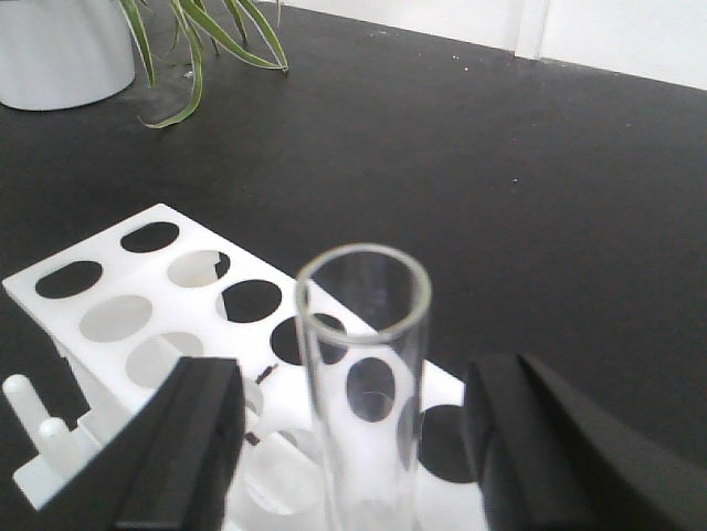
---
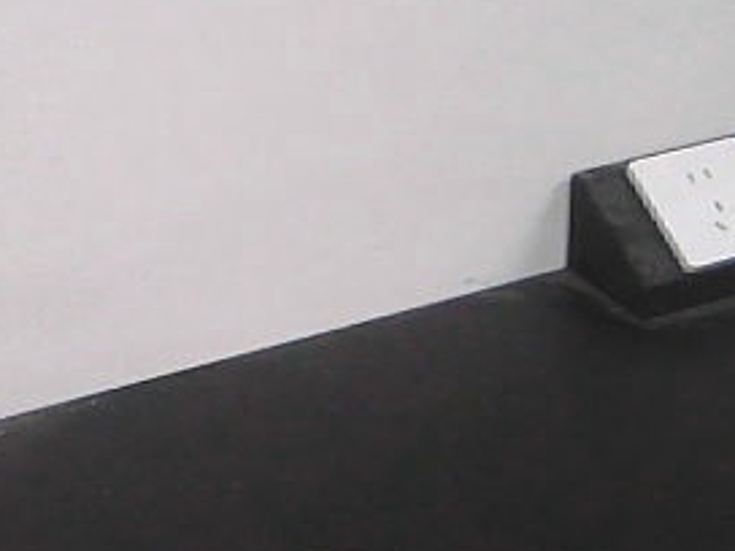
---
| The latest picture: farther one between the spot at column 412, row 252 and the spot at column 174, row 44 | The spot at column 412, row 252. |
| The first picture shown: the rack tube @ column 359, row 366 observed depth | 9.3 centimetres. |
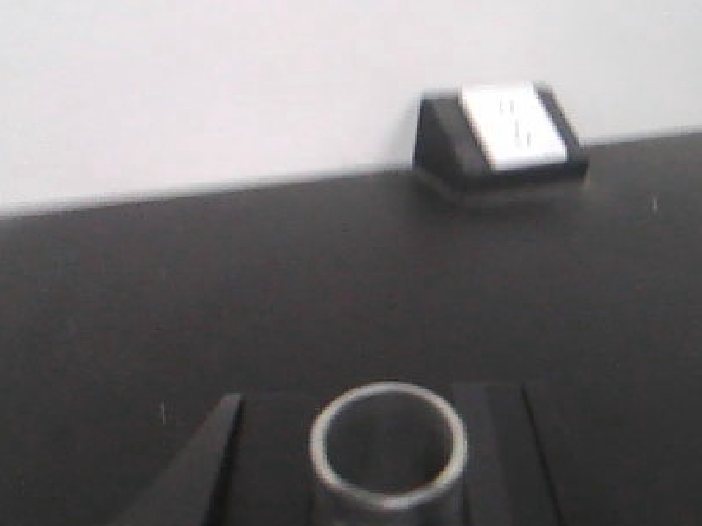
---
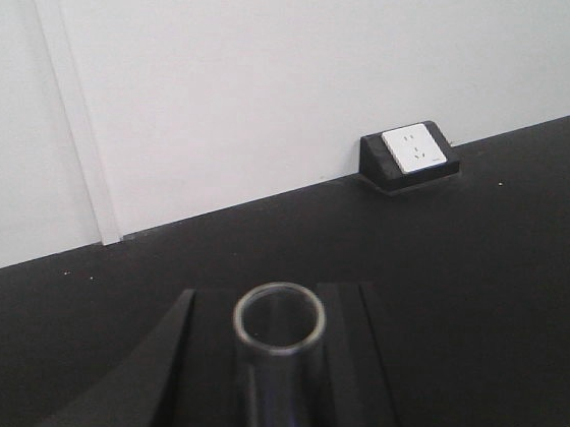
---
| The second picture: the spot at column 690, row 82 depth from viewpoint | 87.5 centimetres. |
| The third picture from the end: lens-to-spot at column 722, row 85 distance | 88.7 centimetres. |
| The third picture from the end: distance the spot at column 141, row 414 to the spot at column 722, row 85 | 43.5 centimetres. |
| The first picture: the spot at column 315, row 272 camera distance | 12.0 centimetres. |
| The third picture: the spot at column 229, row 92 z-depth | 70.2 centimetres. |
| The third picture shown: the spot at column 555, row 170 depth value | 78.7 centimetres. |
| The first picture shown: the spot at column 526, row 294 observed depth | 33.8 centimetres. |
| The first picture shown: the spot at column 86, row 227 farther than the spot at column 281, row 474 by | 25.7 centimetres. |
